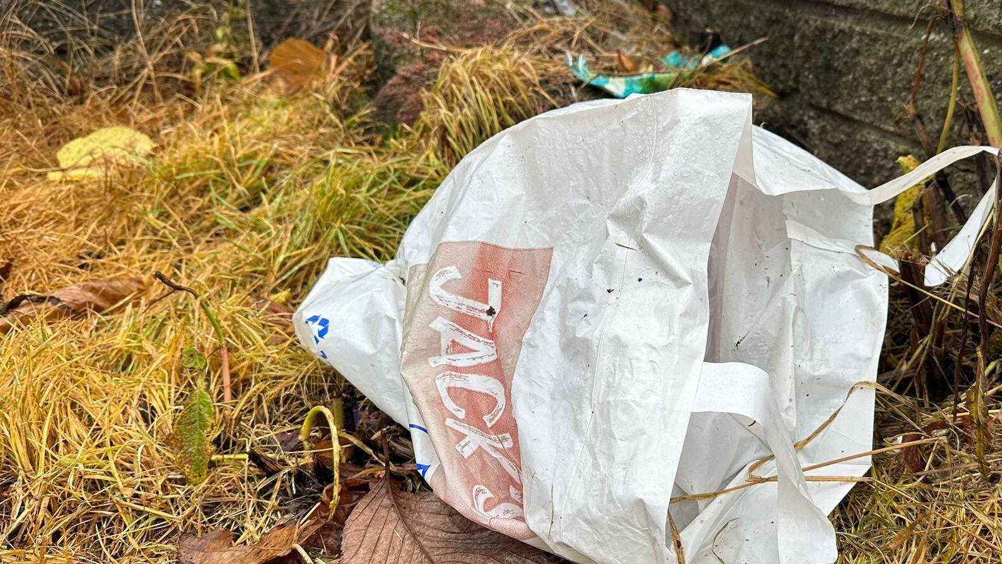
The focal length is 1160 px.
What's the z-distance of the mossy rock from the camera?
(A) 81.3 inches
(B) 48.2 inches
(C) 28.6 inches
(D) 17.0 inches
(B)

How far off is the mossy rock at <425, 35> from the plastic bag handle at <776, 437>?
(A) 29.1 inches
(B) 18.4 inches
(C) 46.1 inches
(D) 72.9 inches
(A)

